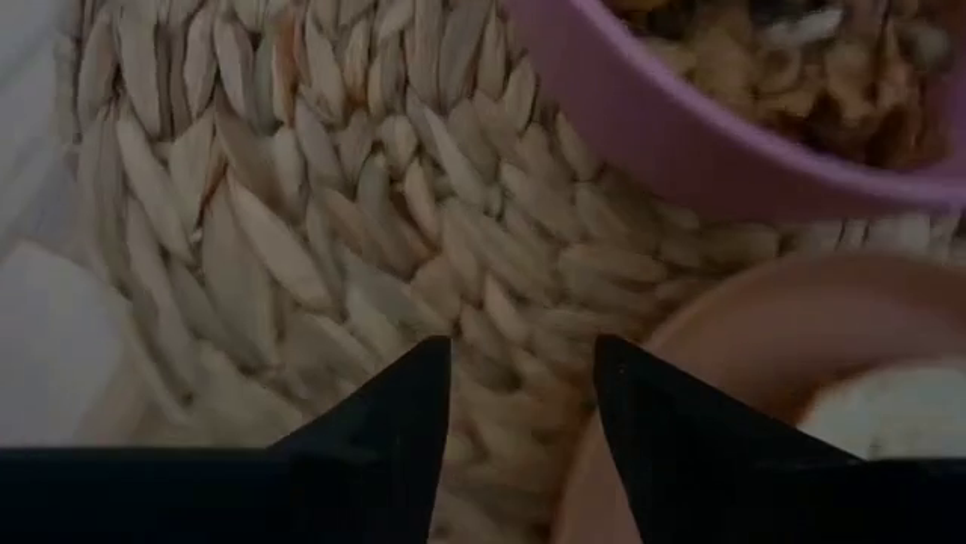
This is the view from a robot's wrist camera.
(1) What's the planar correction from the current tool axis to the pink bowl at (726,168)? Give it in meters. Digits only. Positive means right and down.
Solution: +0.035, -0.043
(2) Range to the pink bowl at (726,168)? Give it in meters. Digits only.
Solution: 0.092
